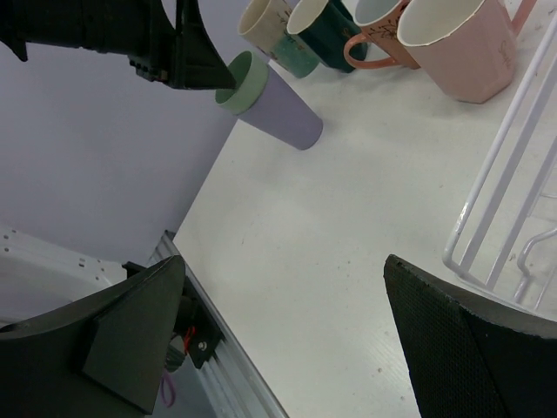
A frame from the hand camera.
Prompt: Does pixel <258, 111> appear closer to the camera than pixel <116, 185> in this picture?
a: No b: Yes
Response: b

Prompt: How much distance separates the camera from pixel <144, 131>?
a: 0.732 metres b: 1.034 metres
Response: a

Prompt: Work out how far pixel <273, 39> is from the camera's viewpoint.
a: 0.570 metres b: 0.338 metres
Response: a

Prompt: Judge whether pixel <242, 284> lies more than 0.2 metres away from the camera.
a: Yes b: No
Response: a

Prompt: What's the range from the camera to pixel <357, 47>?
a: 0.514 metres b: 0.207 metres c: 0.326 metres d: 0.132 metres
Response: a

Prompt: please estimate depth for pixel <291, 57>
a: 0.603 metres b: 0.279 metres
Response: a

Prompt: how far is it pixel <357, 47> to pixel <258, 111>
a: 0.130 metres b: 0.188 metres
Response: b

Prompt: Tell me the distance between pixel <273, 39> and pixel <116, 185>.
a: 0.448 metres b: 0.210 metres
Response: a

